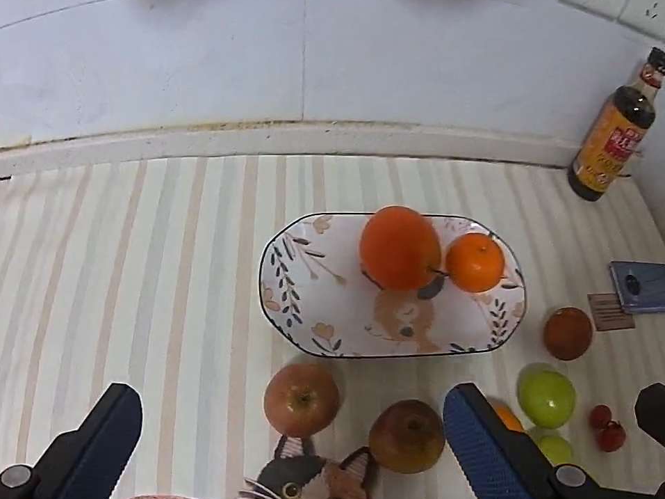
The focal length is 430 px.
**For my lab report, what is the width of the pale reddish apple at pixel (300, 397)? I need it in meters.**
0.061 m

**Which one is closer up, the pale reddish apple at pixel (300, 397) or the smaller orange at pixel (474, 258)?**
The pale reddish apple

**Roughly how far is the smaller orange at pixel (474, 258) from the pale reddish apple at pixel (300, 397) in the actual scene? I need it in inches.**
8.4 in

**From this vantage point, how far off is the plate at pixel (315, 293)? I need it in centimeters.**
42.3 cm

